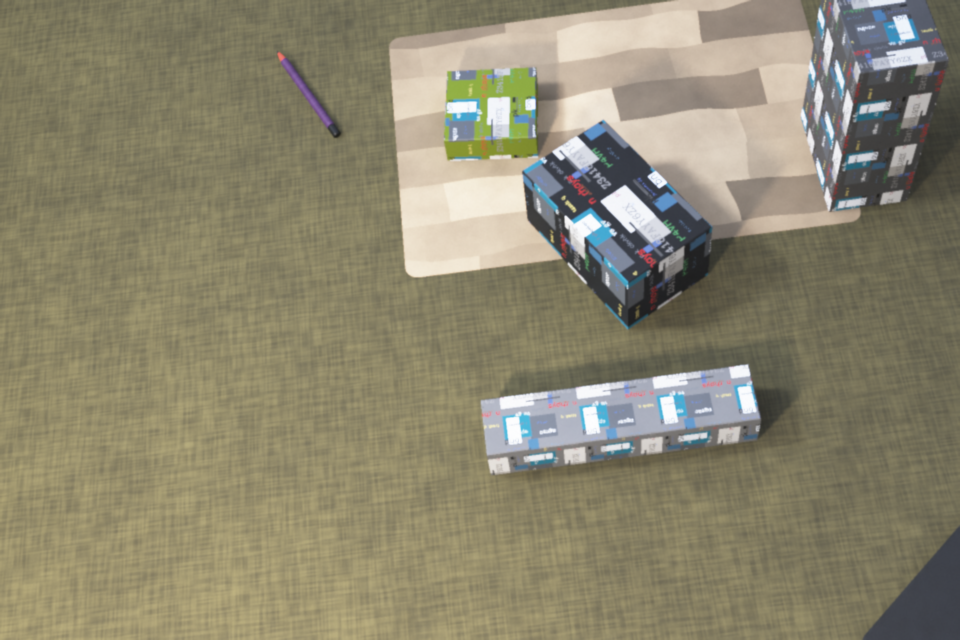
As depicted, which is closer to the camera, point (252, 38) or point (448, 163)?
point (448, 163)

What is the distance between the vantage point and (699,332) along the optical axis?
1032 mm

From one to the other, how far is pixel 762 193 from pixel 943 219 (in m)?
0.14

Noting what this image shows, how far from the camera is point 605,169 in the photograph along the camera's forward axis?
103.3cm

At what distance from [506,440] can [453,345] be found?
11.4 centimetres

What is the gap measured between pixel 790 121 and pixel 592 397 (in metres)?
0.32

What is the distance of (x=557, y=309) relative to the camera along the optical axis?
105.4 centimetres

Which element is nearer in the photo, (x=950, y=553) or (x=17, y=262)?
(x=950, y=553)

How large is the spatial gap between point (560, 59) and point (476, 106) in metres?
0.10

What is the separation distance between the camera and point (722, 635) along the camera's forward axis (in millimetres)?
914

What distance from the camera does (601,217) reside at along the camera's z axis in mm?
1011

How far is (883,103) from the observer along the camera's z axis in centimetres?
96.4

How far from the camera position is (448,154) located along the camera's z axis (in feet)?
3.70

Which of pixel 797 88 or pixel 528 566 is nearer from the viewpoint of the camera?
pixel 528 566

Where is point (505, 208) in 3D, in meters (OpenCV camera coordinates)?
(0.021, -0.090, 1.106)

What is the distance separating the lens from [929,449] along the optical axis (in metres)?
0.97

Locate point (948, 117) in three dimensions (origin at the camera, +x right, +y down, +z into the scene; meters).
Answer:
(0.381, -0.165, 1.111)

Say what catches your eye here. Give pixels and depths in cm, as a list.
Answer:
- pen (309, 96): 117.7 cm
